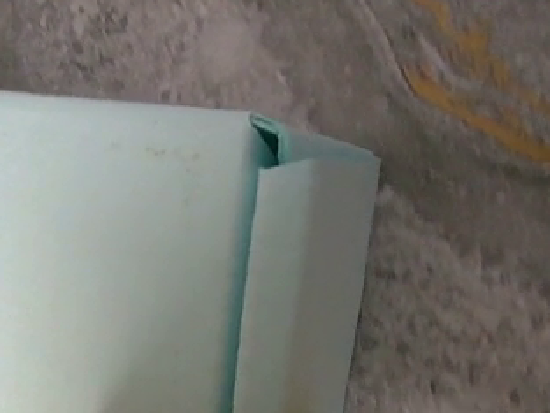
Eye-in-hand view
**Question:** What is the distance between the camera and the spot at (368,65), in m? Reply in plain English.
**Answer:** Depth: 0.116 metres.

**Question:** How much deeper does the spot at (403,113) sit in the image than the spot at (120,401), in m? Reply in plain English.
**Answer:** Just about 0.024 metres.

**Question:** I'd like to know the distance between the spot at (403,113) and the spot at (545,43). (in m) Reply in plain English.
**Answer:** Straight line: 0.023 metres.

**Question:** Compute the depth of the spot at (545,43) in camera coordinates. (in m) Reply in plain English.
**Answer:** Approximately 0.106 metres.

**Question:** How far is it from the spot at (549,57) over to the spot at (362,181), in m? Reply in plain English.
**Answer:** Looks like 0.032 metres.

